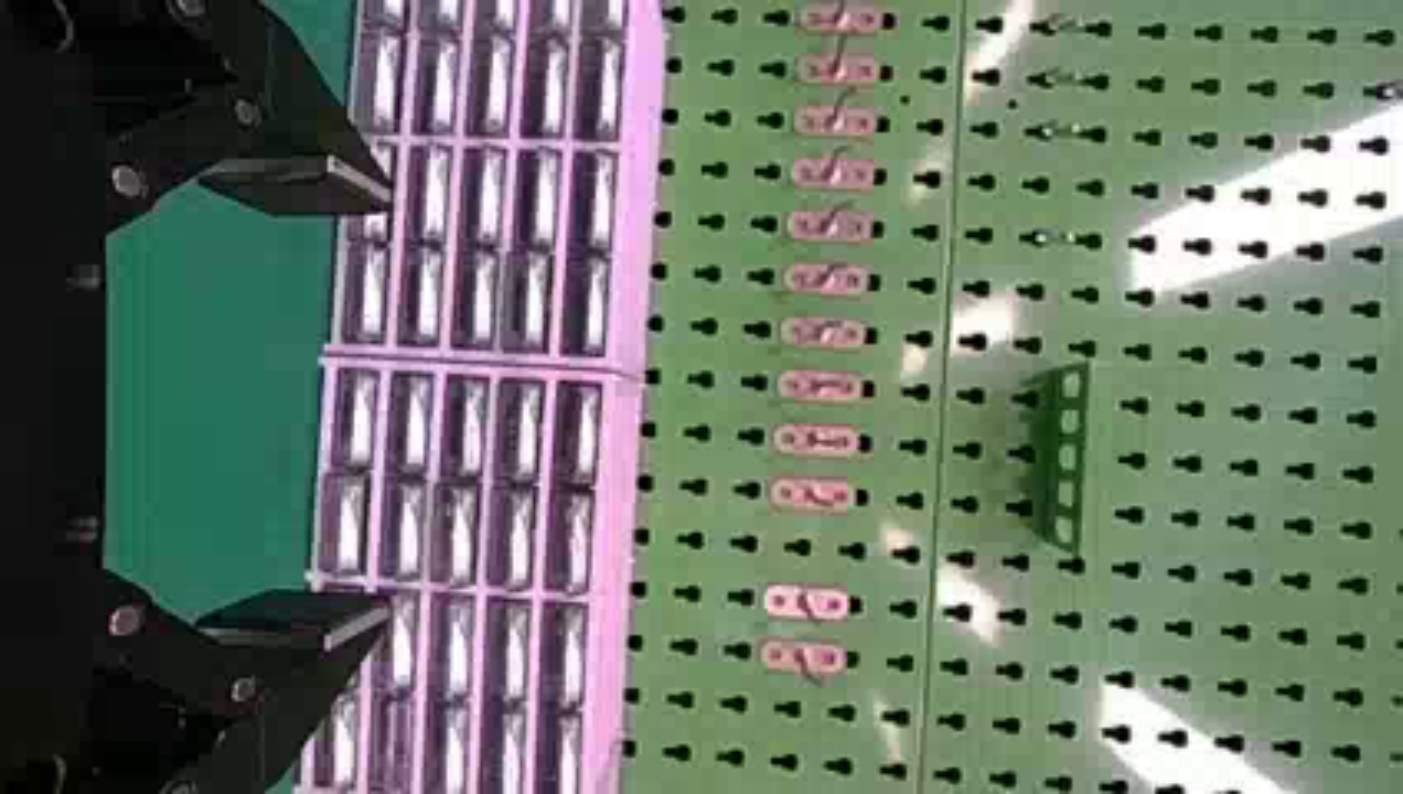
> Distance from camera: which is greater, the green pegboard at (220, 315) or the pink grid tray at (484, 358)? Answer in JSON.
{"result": "pink grid tray"}
